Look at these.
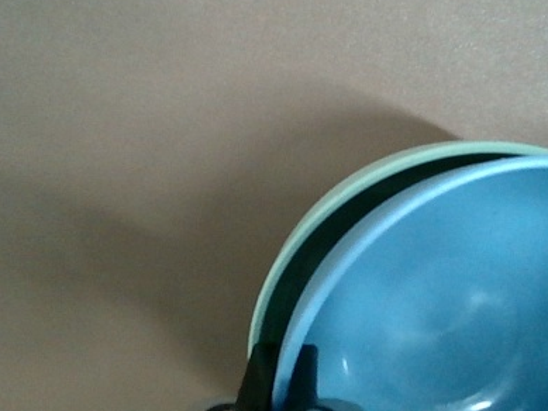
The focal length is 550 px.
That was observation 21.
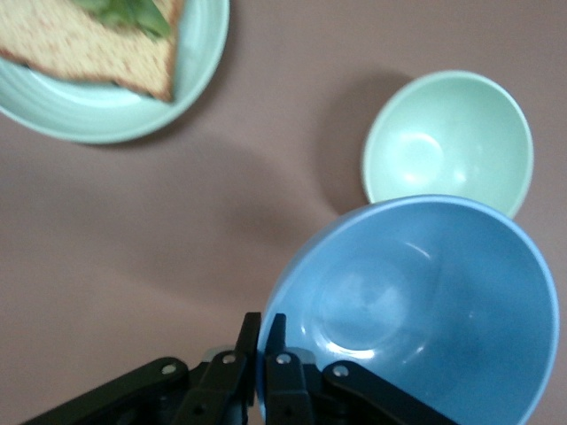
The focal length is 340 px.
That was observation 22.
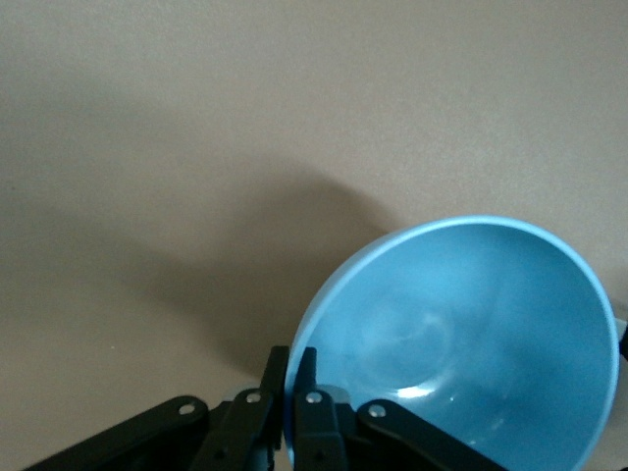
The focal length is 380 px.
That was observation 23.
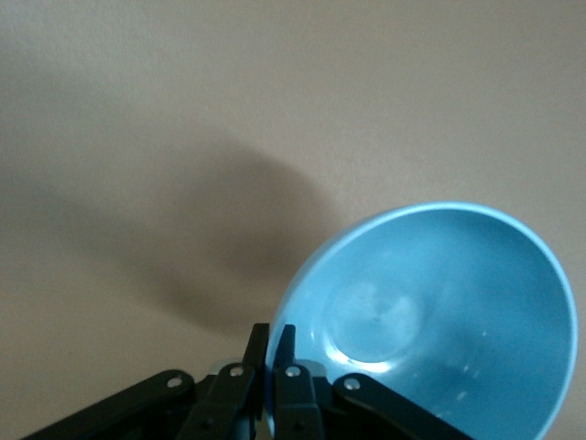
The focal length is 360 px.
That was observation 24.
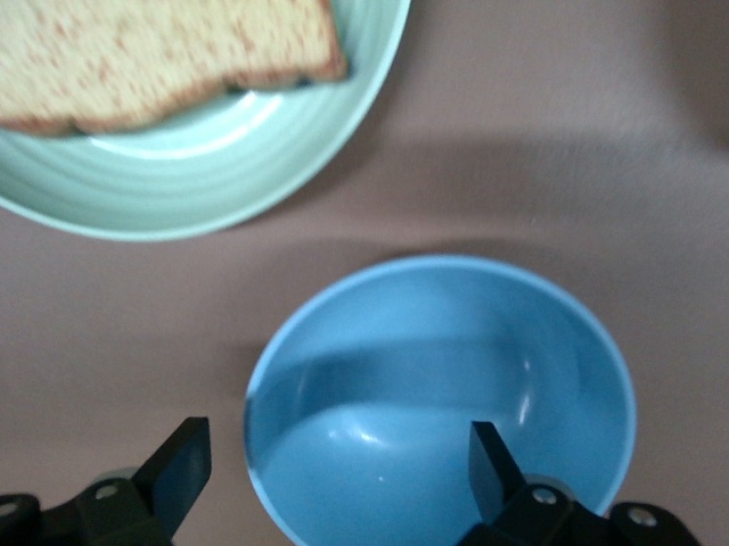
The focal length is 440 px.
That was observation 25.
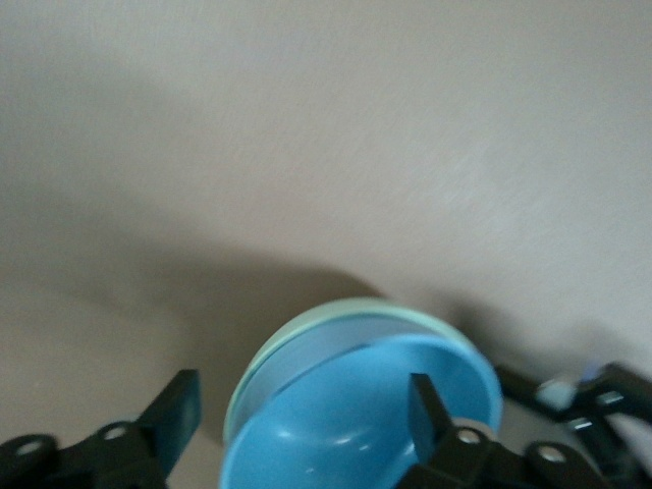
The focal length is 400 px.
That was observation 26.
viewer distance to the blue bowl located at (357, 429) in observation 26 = 232 mm
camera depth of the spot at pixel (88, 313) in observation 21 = 219 mm
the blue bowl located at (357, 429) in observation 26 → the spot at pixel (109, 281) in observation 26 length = 163 mm
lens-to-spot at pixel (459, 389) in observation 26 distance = 195 mm
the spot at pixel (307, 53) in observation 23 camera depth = 204 mm
